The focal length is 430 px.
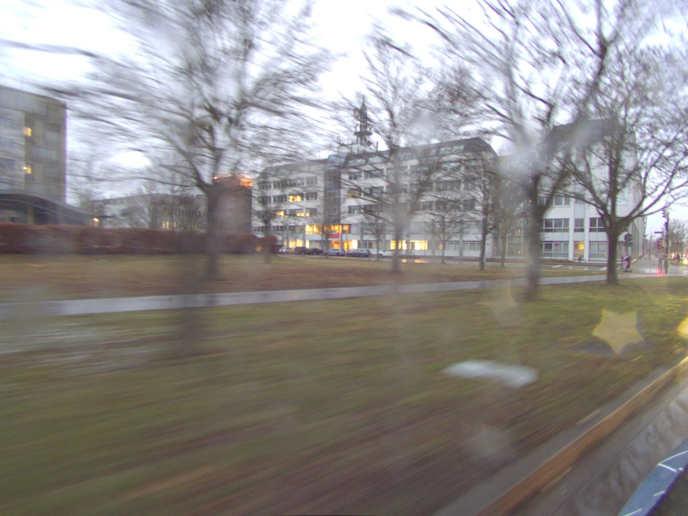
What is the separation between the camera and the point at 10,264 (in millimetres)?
19887

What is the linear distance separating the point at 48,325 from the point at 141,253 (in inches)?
1017

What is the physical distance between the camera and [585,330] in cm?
741

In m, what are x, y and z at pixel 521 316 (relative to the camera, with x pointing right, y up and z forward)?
(3.49, -1.10, 8.56)

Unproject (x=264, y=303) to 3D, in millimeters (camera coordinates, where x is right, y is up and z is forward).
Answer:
(-1868, -1022, 9950)

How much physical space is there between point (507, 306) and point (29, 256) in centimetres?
2671

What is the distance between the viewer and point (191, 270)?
20578mm

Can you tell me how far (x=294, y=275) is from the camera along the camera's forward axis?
19729mm

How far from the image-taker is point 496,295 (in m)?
12.9

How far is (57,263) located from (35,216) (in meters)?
25.8

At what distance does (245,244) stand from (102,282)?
2474cm

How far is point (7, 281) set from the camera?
13435 mm

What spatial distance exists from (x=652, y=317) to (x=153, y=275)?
16.2m

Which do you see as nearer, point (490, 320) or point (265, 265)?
point (490, 320)

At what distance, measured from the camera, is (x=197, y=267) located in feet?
76.9

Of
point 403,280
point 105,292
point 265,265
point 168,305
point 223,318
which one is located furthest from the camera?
point 265,265

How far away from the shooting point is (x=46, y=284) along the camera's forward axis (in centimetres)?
1292

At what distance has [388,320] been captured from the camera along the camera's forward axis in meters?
7.94

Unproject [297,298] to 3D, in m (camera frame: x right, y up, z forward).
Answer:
(-1.24, -1.02, 11.31)

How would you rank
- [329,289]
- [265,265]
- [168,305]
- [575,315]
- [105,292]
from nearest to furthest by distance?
[575,315] → [168,305] → [105,292] → [329,289] → [265,265]

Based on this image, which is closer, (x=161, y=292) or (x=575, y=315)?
(x=575, y=315)

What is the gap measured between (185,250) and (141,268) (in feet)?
41.4

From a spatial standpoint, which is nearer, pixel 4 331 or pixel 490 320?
pixel 4 331
